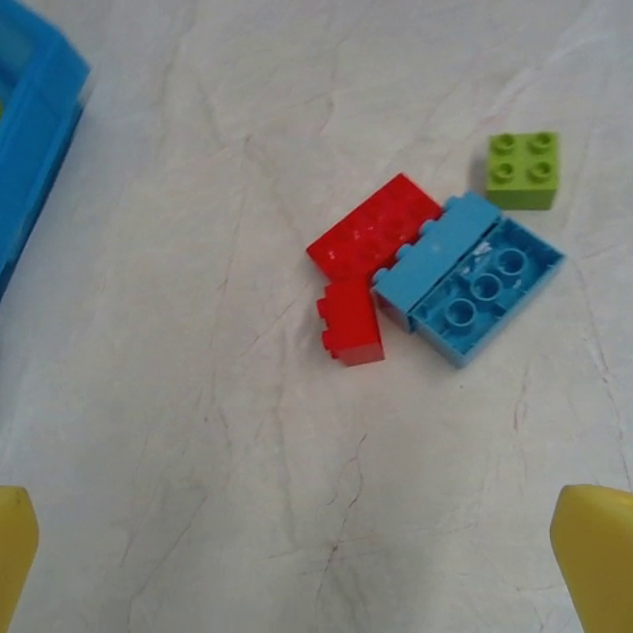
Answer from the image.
[request] Under 30 cm from my fingertips to the red lego at (359, 247)? (yes/no)
[reply] Yes.
[request] how far ahead along the gripper direction is the small blue brick at (426, 260)
Give it in cm.
[reply] 14.9 cm or so.
[request] Tell me the sideways distance I'd have to cover to line up with the small blue brick at (426, 260). Give it in cm.
[reply] 6.0 cm to the right or so.
